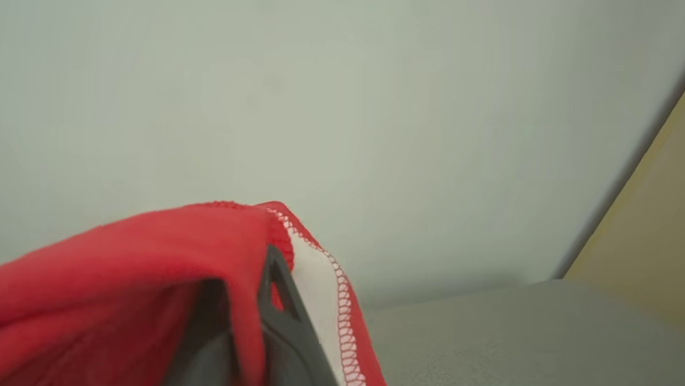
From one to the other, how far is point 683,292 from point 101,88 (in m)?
0.914

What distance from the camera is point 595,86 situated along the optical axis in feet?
2.081

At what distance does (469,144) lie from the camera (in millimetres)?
562

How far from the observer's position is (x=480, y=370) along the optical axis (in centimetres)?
40.7

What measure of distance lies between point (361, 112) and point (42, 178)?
0.317 metres

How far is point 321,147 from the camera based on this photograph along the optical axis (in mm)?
454

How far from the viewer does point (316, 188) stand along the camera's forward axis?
476 millimetres

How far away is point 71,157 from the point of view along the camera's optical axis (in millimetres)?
323

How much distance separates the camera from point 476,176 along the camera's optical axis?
59.9 cm

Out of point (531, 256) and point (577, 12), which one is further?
point (531, 256)

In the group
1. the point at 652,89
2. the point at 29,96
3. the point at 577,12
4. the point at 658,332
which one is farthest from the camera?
the point at 652,89

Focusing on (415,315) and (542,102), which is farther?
(542,102)

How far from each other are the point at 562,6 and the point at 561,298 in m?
0.379

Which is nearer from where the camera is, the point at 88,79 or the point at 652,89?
the point at 88,79

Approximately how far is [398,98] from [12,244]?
413 millimetres

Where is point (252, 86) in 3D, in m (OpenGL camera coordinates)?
(-0.083, 0.098, -0.384)

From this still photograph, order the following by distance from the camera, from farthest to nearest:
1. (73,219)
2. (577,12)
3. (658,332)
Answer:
(658,332)
(577,12)
(73,219)

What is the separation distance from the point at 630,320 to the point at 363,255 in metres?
0.400

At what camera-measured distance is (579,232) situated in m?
0.824

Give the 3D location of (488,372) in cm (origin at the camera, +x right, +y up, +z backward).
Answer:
(14.3, -17.5, -40.9)

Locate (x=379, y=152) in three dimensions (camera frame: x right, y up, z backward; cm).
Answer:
(4.0, 4.6, -49.6)

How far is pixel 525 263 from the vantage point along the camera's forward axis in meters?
0.788

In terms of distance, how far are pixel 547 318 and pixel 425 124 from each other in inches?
11.73
